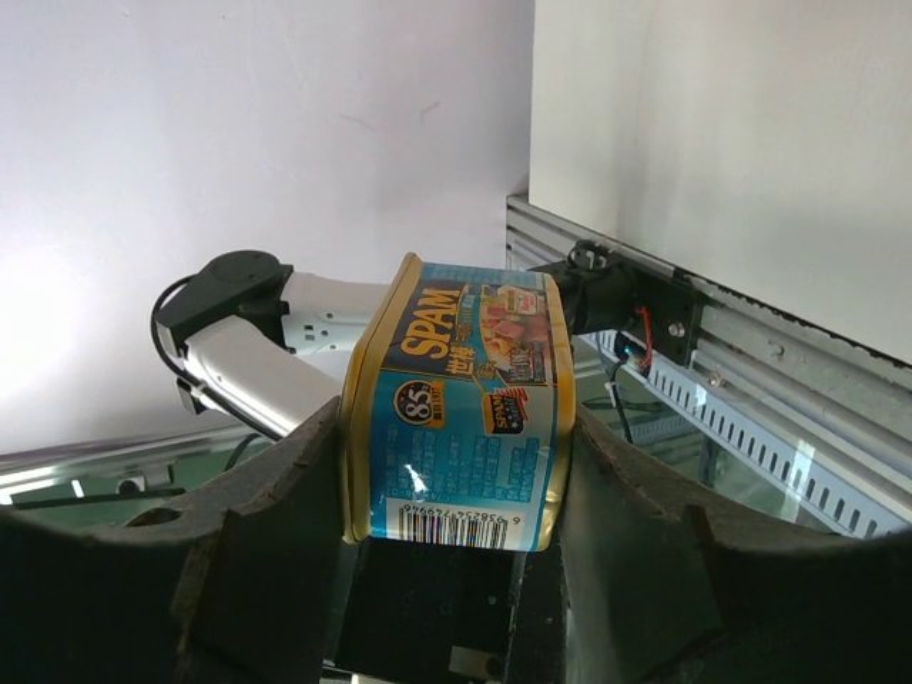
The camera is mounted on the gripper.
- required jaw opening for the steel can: 0.052 meters
